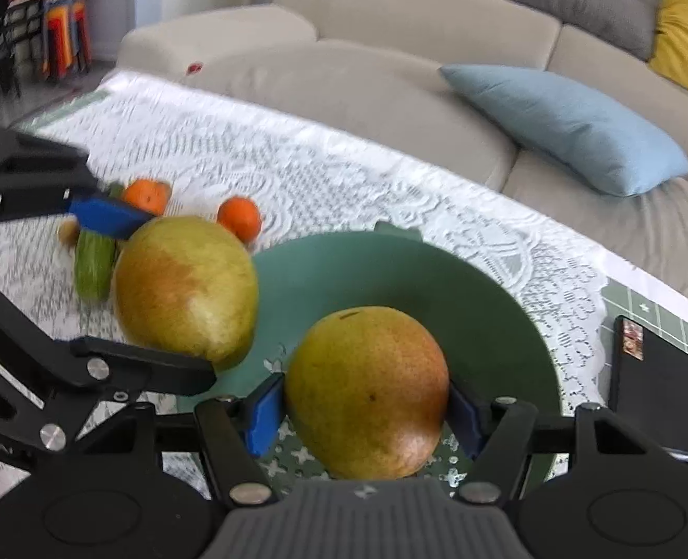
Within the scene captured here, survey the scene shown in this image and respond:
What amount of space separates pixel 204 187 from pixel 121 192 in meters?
0.10

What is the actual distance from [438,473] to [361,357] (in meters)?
0.15

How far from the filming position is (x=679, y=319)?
14.08 inches

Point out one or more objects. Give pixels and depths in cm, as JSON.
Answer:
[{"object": "green fruit", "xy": [93, 266], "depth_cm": 27.2}]

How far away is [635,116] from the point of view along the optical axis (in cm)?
54.8

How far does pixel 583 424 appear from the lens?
0.07 m

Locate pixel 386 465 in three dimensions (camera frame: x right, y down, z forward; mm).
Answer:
(12, 55, 106)

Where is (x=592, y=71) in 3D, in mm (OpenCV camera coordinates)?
(704, -610, 842)

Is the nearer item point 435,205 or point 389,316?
point 389,316

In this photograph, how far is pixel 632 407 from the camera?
0.25m

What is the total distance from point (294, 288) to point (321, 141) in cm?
33.1

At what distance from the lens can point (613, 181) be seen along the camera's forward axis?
47.1 cm

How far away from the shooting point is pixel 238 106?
0.59m

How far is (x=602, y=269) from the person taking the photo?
400mm

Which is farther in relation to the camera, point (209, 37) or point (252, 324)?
point (209, 37)

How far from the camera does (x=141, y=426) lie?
0.08 m

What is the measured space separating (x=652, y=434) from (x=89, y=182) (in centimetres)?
41.1
